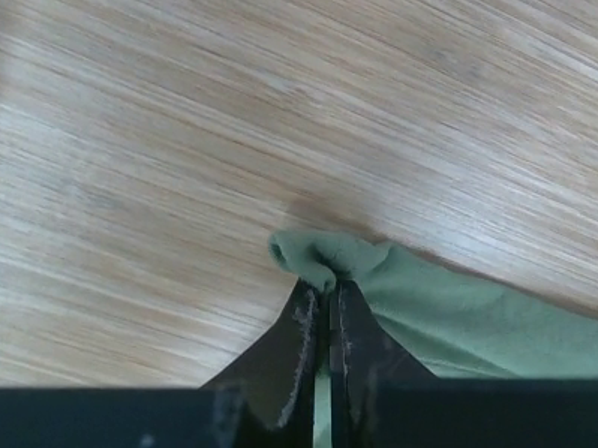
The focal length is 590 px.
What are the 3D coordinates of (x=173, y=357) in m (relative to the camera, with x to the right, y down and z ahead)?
(-0.033, 0.036, 0.160)

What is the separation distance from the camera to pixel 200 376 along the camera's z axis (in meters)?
0.163

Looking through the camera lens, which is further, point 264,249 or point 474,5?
point 264,249

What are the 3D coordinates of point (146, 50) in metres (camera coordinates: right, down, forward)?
(-0.033, -0.038, 0.130)

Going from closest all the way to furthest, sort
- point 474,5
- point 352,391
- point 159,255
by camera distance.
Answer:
point 352,391 < point 474,5 < point 159,255

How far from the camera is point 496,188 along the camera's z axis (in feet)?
0.473

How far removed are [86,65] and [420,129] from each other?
0.077 m

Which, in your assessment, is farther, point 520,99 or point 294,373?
point 520,99

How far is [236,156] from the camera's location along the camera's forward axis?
0.140 metres

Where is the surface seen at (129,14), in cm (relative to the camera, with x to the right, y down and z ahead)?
(-3.6, -4.5, 12.7)

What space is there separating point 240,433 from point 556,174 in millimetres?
129

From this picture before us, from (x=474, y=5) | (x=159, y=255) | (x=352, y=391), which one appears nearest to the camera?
(x=352, y=391)

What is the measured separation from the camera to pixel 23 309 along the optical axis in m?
0.154

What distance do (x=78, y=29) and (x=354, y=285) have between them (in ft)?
0.272

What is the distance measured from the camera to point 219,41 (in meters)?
0.130

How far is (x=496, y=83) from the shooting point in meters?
0.134

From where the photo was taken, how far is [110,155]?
139 millimetres

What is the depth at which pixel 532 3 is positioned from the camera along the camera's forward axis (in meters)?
0.128

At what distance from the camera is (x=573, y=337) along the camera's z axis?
16.0 cm

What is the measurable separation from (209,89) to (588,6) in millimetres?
88

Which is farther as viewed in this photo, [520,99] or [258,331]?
[258,331]

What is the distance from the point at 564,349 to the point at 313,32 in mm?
110
